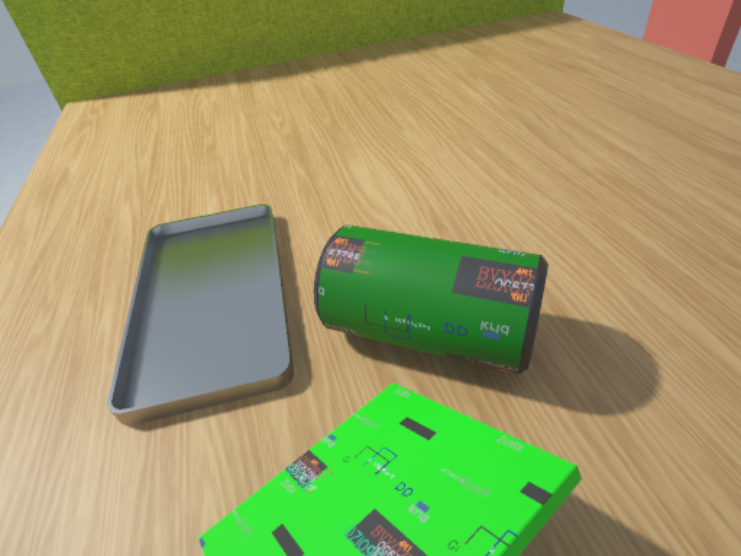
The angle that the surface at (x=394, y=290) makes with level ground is 47°.
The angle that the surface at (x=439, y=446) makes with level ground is 27°.
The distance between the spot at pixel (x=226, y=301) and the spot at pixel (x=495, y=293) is 7.6 inches.
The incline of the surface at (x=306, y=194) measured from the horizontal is 0°.
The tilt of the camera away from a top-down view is 48°.
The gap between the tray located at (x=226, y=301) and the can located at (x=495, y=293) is 0.9 inches.
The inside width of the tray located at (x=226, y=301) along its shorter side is 3.9 inches.
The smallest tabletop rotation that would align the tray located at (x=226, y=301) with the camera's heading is 8°.
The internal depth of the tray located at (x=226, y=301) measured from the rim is 0.4 inches.
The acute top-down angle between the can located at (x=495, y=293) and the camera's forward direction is 64°.
